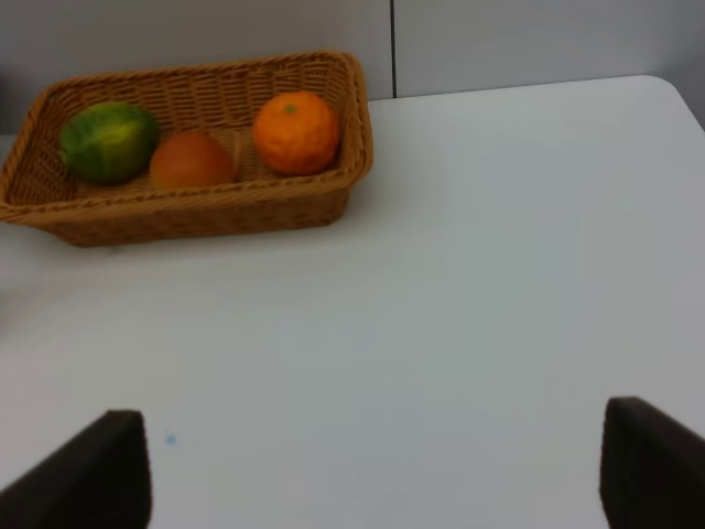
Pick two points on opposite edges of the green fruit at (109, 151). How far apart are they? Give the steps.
Real size ≈ 7.0 cm
Opposite edges: (109, 103), (109, 184)
Size in the image = 184 - 103 = 81 px
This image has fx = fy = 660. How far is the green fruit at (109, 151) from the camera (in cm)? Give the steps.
Distance = focal length * real size / size in the image = 660 * 7.0 / 81 = 57.0 cm
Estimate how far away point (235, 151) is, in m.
0.645
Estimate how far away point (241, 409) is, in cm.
44.9
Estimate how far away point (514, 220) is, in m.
0.560
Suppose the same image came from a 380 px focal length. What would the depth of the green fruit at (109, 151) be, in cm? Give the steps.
Distance = focal length * real size / size in the image = 380 * 7.0 / 81 = 32.8 cm
